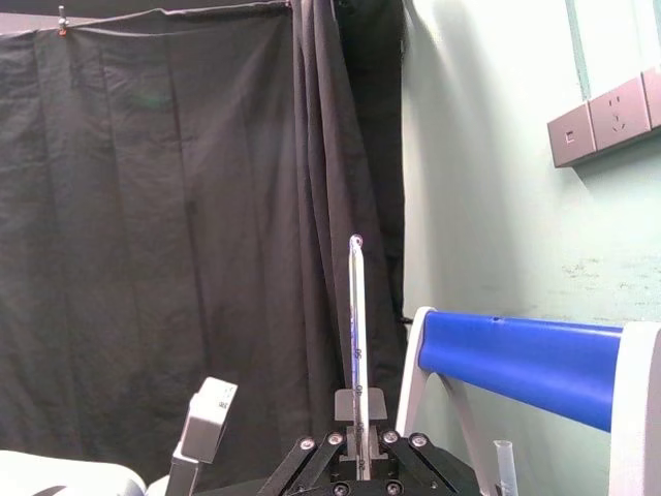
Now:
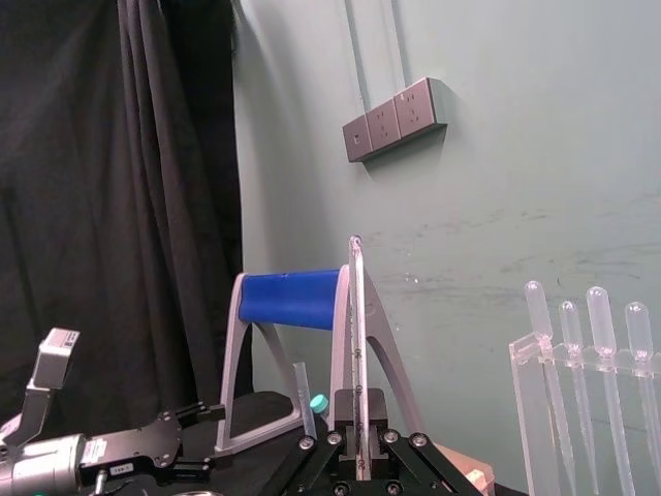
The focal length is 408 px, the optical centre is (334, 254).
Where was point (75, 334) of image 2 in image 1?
[232, 388]
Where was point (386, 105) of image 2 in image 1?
[626, 86]
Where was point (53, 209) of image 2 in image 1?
[225, 221]
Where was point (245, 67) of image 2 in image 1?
[415, 70]
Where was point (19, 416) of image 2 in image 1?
[166, 482]
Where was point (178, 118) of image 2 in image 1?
[346, 125]
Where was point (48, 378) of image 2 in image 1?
[196, 451]
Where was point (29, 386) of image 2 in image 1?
[176, 455]
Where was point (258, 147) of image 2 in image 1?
[426, 156]
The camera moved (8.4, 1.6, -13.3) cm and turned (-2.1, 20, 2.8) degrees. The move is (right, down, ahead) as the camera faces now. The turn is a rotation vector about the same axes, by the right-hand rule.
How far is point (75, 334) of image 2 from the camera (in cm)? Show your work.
In image 1: (232, 388)
Lens distortion: small
Corrected for the turn = (232, 388) rotated by (2.1, -20, -2.8) degrees = (69, 401)
Disparity in y = 401 − 334 = 67 px
Pixels from centre = 401 − 254 = 147 px
Depth = (focal length × move down − pixels from centre × move ahead) / disparity = (408 × 1.6 − 147 × (-13.3)) / 67 = (652.8 − (-1955.1)) / 67 = 2607.9 / 67 = 38.9 cm
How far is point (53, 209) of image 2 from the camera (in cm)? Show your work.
In image 1: (225, 221)
Lens distortion: small
Corrected for the turn = (225, 221) rotated by (2.1, -20, -2.8) degrees = (46, 209)
Disparity in x = 46 − 53 = -7 px, too small to triangulate
Estimated depth ≈ 113.7 cm
